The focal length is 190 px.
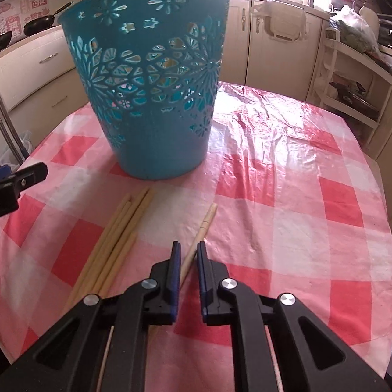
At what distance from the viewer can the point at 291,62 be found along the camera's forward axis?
69.8 centimetres

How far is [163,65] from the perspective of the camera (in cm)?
8.6

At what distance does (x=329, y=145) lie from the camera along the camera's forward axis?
20.9cm

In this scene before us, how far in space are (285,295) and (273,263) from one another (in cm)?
5.6

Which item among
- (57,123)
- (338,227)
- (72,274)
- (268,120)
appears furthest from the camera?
(57,123)

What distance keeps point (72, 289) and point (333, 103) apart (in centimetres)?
98.8

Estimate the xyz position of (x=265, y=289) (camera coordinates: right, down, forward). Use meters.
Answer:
(0.047, 0.062, 0.109)

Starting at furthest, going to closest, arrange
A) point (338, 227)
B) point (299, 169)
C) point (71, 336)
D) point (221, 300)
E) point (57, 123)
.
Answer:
point (57, 123) → point (299, 169) → point (338, 227) → point (221, 300) → point (71, 336)

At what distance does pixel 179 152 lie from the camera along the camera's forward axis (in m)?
0.151

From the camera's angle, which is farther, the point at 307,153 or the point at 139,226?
the point at 307,153

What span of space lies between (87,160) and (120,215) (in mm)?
97

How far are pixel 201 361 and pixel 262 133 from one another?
23.5cm

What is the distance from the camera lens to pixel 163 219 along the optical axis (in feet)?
0.475

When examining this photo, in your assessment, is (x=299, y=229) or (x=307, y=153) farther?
(x=307, y=153)

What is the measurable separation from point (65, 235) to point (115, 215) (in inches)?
2.02

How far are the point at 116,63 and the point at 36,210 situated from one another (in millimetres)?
167

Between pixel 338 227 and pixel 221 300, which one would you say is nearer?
pixel 221 300

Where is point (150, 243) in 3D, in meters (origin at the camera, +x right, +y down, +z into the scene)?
(-0.034, 0.034, 0.132)

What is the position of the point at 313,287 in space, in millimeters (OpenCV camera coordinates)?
(88, 66, 106)

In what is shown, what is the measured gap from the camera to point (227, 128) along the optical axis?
0.725 ft

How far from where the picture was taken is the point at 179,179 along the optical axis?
17.0 cm

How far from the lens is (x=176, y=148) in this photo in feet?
0.474

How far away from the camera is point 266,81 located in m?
0.852
